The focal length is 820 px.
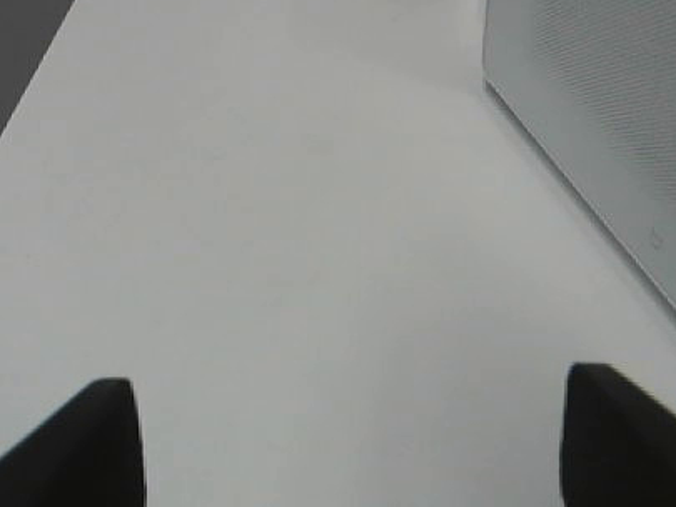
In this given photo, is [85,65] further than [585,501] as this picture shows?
Yes

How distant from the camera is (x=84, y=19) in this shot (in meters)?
0.595

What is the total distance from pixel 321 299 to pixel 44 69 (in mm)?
278

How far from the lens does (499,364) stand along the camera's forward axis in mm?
391

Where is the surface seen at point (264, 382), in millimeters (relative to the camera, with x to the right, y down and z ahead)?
(-35, 62, 395)

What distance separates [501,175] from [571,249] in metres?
0.063

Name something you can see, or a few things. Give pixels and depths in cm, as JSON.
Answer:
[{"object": "tabletop", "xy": [296, 200], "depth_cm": 46.7}]

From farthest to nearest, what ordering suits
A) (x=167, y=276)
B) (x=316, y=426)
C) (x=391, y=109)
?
(x=391, y=109) > (x=167, y=276) > (x=316, y=426)

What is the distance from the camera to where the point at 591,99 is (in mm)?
389

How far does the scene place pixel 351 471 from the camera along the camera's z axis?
36.4cm

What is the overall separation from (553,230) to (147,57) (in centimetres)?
29.9

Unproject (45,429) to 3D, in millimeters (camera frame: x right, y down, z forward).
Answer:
(-35, 21, 102)

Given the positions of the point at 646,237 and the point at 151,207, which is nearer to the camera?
the point at 646,237

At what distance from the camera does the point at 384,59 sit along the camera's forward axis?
539mm

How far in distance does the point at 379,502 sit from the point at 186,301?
0.481 ft

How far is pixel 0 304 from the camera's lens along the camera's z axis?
43.7 cm

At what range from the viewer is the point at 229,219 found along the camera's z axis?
1.516 ft

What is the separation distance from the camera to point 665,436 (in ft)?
0.316
